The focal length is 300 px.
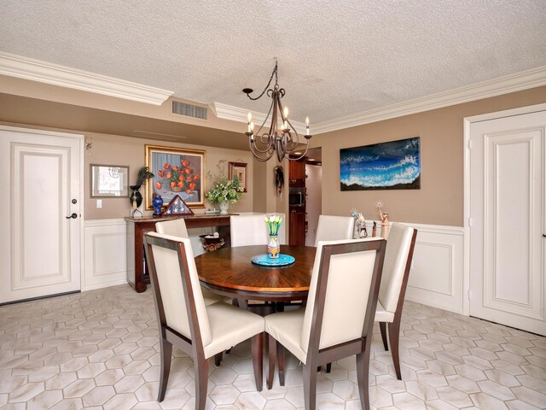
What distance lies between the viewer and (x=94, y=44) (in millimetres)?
2240

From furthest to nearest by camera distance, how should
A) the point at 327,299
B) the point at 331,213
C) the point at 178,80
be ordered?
the point at 331,213
the point at 178,80
the point at 327,299

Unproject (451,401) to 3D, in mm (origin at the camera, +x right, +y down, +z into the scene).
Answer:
(1080, 1183, 1799)

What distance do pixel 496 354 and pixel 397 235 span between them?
1.31m

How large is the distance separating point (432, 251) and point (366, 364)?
2.24 metres

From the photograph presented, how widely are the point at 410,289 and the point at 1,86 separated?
454cm

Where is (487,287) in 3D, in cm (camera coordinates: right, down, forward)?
(219, 84, 304)

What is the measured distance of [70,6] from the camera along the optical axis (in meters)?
1.81

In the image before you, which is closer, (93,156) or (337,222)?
(337,222)

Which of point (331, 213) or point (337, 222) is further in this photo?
point (331, 213)

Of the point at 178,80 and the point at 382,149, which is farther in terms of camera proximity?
the point at 382,149

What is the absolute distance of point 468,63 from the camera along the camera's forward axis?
2.57 meters

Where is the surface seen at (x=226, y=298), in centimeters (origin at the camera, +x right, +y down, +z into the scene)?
(-40, 81, 259)

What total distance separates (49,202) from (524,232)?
17.1 ft

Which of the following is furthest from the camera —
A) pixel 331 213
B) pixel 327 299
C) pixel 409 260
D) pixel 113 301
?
pixel 331 213

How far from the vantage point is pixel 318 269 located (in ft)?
4.61

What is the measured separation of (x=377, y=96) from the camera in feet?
11.2

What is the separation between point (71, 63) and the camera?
8.36 ft

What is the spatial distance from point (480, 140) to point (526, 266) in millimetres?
1295

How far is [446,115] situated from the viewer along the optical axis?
10.9 feet

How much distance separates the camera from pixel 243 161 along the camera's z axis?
5.34 metres

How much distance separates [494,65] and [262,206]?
358 centimetres

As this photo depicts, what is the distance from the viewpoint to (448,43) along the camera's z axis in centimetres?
223
